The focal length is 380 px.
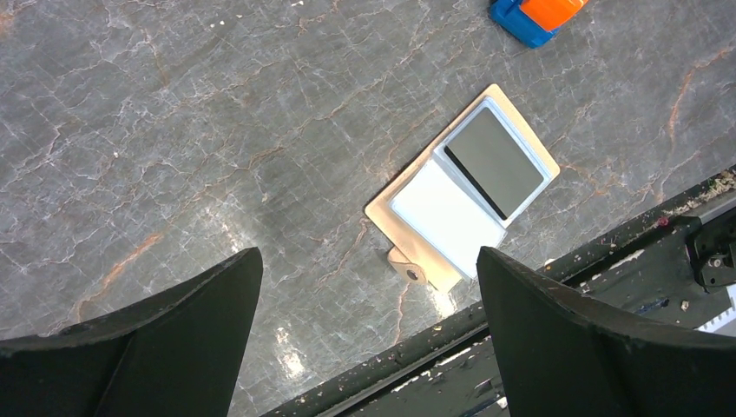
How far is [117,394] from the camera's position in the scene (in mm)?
65

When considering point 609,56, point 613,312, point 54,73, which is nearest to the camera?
point 613,312

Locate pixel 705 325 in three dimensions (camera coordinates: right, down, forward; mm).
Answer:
(356, 124, 400)

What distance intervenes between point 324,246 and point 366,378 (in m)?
0.125

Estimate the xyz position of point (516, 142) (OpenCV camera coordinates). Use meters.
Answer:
(0.124, -0.059, 0.326)

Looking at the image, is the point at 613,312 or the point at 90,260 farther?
the point at 90,260

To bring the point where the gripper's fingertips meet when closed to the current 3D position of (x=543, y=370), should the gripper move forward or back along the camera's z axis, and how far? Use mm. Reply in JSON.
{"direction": "back", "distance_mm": 56}

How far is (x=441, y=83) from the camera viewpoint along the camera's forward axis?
1.035 feet

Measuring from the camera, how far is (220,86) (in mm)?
277

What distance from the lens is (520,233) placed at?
345mm

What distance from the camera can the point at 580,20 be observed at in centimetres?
34.2

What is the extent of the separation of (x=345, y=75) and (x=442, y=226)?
5.68 inches

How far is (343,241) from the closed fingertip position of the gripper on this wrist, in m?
0.160

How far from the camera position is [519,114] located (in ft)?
1.074

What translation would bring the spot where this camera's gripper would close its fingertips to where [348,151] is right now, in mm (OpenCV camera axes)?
(-19, -65, 153)

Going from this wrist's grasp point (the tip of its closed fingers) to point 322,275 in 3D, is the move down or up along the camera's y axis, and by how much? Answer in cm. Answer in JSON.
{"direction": "down", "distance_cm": 3.5}

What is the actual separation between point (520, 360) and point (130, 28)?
31.2 centimetres

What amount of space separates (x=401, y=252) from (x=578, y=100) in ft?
0.718

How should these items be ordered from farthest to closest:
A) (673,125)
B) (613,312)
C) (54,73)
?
(673,125)
(54,73)
(613,312)

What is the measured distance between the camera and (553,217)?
0.352 metres

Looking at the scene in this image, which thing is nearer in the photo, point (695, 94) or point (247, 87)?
point (247, 87)

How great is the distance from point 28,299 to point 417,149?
0.999ft

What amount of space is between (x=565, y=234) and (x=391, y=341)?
0.193 m

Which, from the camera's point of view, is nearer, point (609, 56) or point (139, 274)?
point (139, 274)

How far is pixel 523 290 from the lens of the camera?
0.104 meters

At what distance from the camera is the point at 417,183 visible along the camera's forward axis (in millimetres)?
305

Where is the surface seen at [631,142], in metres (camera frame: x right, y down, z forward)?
(0.252, -0.066, 0.366)
